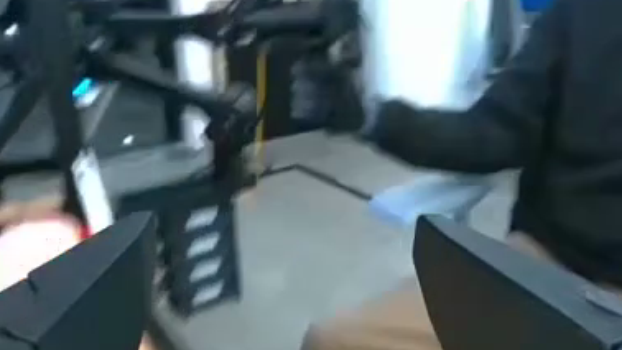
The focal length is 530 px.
How far does the spot at (40, 2) lie from the point of view of this shot?
23.6 inches

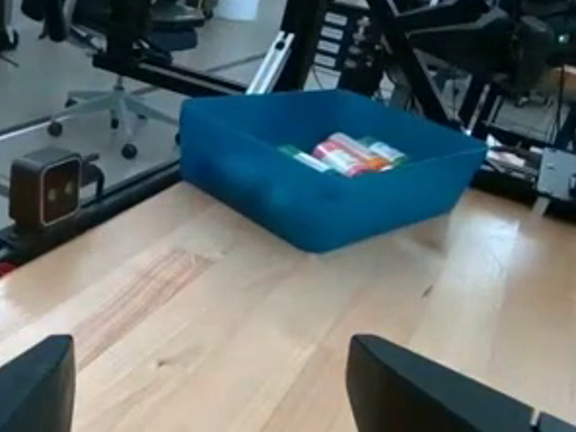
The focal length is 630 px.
How far does the spot at (327, 259) lie from the point of view of this shot?
19.8 inches

